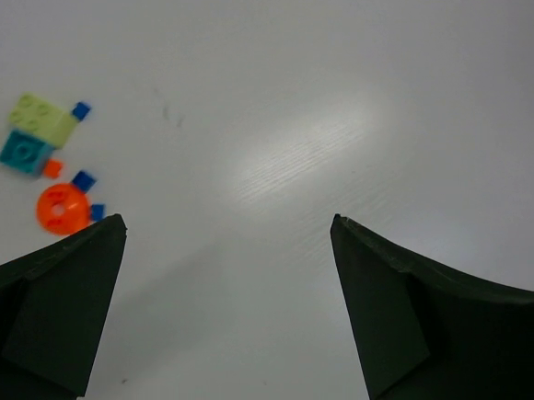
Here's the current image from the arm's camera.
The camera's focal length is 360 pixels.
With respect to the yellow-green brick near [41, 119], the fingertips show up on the right side of the frame.
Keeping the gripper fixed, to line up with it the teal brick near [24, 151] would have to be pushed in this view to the right.
